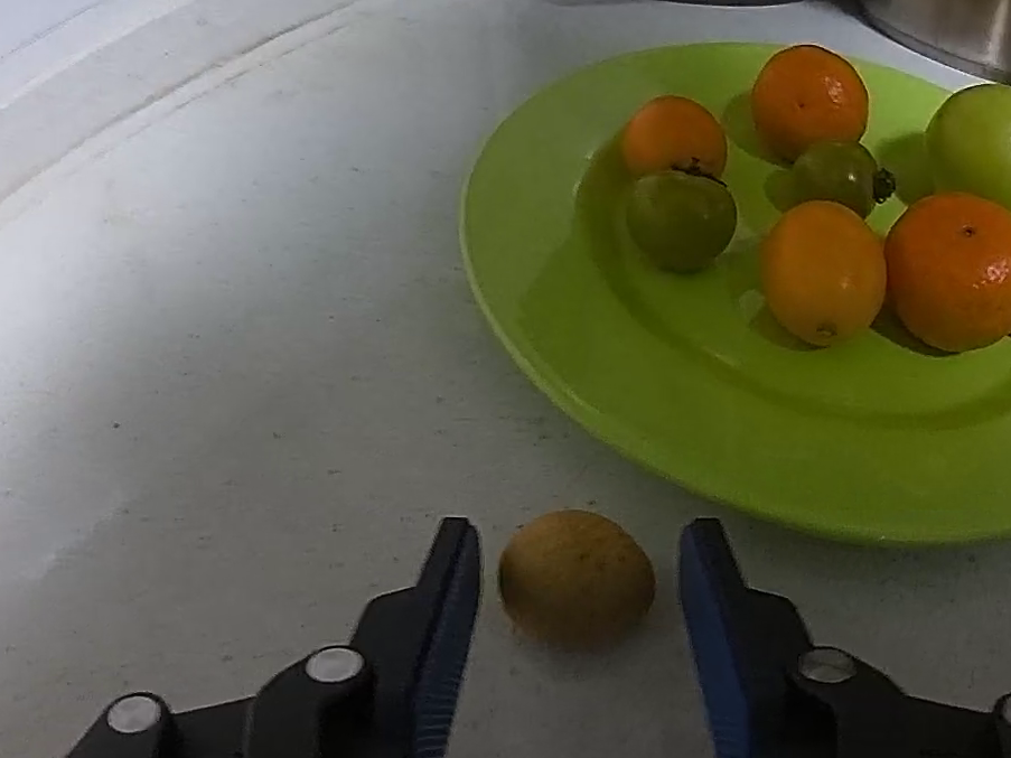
Looking at the small brown fruit, how wide is it? Reply in plain English.

Side to side, the width of the small brown fruit is about 2.9cm.

Which is further off, the green plate or the small brown fruit? Reply in plain English.

Of the green plate and the small brown fruit, the more remote from the camera is the green plate.

What's the z-distance of the green apple from the camera? Reply in plain English.

The green apple lies at roughly 17.4cm from the camera.

